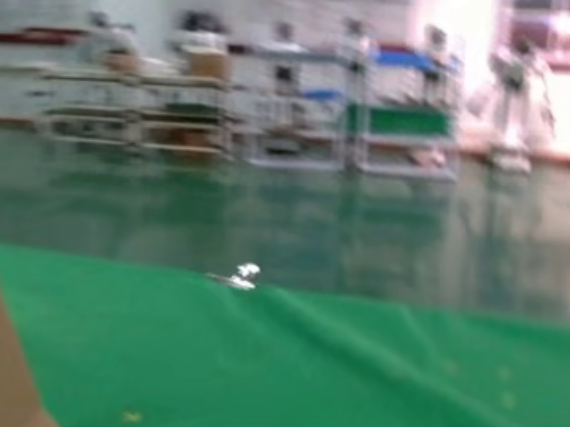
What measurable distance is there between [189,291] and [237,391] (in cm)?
27.9

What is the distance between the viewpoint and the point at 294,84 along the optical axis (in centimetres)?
540.4

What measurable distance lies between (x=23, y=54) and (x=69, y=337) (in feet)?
20.27

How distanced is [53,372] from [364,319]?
36.3 cm

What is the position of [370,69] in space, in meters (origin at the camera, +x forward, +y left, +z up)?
(5.218, -0.716, 1.190)

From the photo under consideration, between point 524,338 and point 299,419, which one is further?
point 524,338

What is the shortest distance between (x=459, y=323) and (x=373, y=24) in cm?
524.6

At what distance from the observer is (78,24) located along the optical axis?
6.07 m

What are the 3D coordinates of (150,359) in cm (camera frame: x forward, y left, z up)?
(64.7, 13.9, -15.1)

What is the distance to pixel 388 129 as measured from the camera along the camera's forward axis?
17.300 feet

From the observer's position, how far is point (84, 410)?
1.793 feet

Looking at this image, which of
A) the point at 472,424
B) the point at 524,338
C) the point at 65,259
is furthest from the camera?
the point at 65,259

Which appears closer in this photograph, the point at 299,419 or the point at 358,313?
the point at 299,419

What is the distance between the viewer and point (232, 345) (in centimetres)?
69.0

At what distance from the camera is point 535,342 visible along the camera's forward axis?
0.72m

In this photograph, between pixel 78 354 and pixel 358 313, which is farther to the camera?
pixel 358 313

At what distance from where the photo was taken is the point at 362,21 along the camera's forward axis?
18.586 feet

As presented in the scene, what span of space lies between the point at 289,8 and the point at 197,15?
0.85 m

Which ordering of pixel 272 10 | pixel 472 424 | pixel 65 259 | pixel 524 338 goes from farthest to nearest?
1. pixel 272 10
2. pixel 65 259
3. pixel 524 338
4. pixel 472 424

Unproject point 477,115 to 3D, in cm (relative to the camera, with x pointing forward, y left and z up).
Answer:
(558.6, -174.0, 89.0)

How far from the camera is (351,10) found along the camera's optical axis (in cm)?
565.9

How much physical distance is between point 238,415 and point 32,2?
6367 mm

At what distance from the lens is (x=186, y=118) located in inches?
218.27
